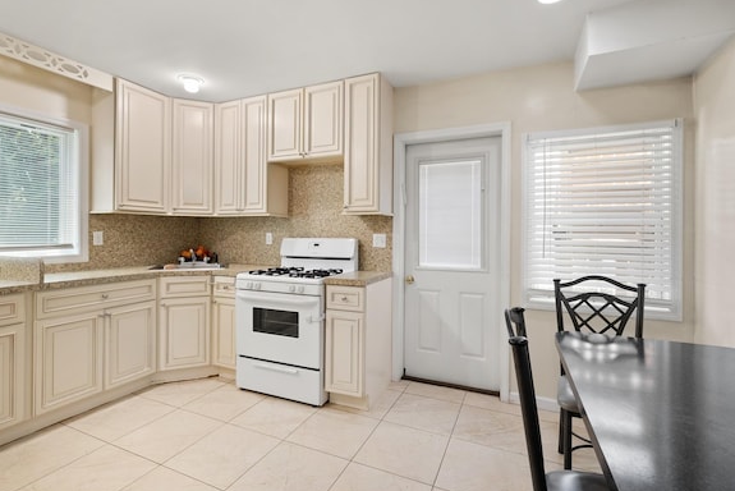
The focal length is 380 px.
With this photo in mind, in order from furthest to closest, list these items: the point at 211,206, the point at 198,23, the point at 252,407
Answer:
the point at 211,206
the point at 252,407
the point at 198,23

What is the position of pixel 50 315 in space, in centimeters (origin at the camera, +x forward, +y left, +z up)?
(235, 196, -43)

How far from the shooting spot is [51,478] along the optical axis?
192 cm

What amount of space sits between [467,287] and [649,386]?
1809mm

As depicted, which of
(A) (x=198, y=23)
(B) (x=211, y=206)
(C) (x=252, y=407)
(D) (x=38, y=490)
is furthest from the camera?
(B) (x=211, y=206)

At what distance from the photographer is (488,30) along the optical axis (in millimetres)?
2253

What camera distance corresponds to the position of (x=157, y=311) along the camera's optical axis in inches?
119

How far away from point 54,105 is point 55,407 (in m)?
2.11

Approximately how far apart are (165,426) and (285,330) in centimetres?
93

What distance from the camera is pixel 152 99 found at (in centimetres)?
313

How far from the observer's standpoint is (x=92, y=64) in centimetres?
272

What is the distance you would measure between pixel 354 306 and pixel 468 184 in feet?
4.37

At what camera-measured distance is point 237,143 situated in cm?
337

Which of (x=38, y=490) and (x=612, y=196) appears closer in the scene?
(x=38, y=490)

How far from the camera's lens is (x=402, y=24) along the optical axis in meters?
2.21

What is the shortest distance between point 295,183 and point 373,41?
1532mm

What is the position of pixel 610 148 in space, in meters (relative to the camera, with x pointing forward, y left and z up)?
(2.47, -1.60, 0.64)

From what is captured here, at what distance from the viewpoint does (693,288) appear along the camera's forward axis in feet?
7.62

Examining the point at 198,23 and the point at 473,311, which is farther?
the point at 473,311

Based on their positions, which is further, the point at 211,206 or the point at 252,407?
the point at 211,206

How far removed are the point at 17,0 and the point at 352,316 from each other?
8.62ft

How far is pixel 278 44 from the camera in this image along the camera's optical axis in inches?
95.8

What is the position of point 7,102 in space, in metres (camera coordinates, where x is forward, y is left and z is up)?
(2.51, 2.42, 0.96)
